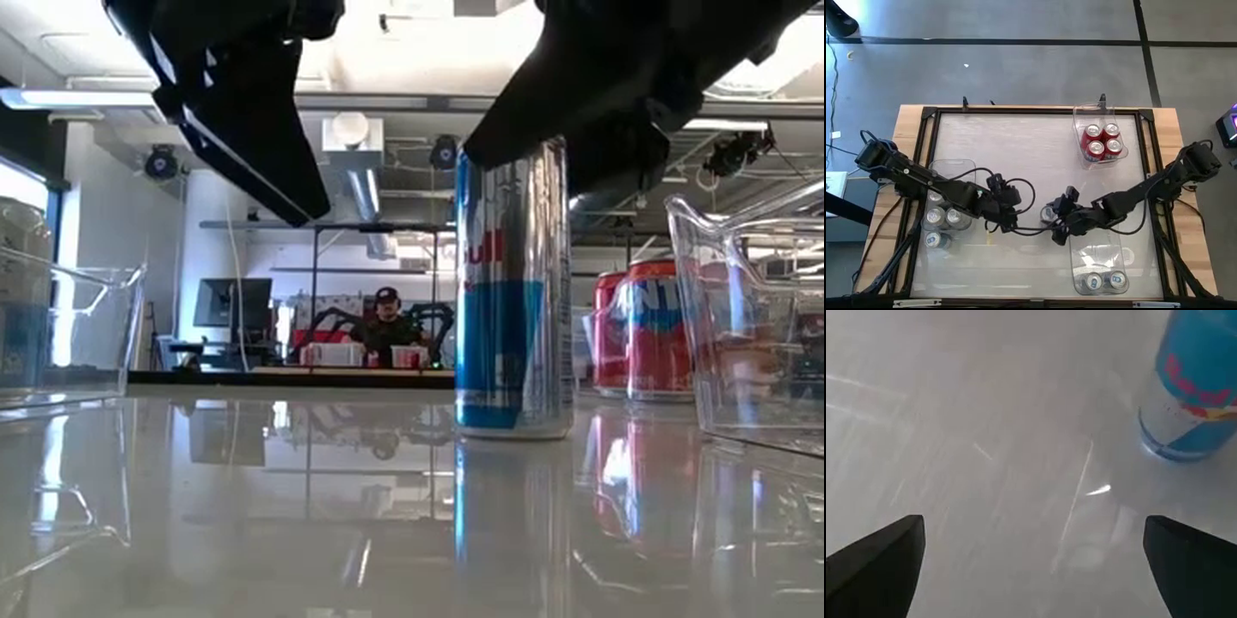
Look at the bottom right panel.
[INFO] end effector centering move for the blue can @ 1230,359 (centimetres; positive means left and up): -7.3, +4.8
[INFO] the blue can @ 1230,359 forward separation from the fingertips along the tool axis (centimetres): 4.4
